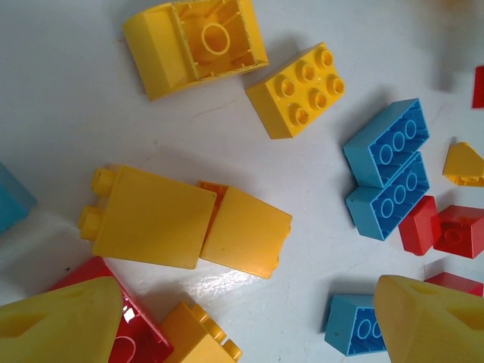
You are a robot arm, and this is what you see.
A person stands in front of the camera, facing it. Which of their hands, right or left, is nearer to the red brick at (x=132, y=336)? right
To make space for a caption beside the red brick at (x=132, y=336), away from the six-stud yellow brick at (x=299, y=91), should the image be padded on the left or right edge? left
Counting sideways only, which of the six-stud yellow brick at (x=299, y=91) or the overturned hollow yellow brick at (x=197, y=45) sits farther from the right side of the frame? the overturned hollow yellow brick
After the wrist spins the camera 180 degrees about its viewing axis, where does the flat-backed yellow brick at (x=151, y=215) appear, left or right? right
